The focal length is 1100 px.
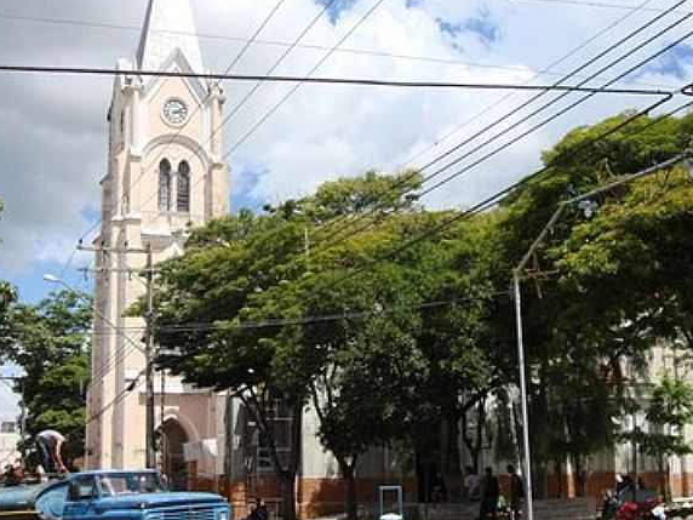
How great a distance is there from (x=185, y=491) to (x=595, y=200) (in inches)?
440

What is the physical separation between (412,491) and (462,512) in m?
17.0

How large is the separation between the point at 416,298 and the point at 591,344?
484 centimetres

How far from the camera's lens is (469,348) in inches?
1023

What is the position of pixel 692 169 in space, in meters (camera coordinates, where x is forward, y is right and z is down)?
(22.54, 6.97, -1.83)

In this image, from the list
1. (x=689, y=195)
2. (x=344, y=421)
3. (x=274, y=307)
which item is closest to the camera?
(x=689, y=195)

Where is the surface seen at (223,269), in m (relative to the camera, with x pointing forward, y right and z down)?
(38.00, -4.27, 0.34)

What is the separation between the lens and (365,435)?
2804 centimetres

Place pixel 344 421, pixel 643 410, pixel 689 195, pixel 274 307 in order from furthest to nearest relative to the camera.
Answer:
1. pixel 643 410
2. pixel 274 307
3. pixel 344 421
4. pixel 689 195

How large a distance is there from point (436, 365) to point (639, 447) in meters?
18.4

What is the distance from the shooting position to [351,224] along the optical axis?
3832cm

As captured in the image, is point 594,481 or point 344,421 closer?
point 344,421

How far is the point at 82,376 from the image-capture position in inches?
2213

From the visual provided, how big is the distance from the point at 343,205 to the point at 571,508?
847 inches

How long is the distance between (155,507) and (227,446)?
26884 millimetres

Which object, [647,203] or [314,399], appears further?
[314,399]

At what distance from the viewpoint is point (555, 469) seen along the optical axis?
36.5m

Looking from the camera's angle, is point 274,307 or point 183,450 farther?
point 183,450

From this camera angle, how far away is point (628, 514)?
2110 cm

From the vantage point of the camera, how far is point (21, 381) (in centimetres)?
3092

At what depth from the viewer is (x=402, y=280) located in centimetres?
2721

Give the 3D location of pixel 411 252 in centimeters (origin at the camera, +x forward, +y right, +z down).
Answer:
(2915, 171, -19)

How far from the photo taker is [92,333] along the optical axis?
143 ft
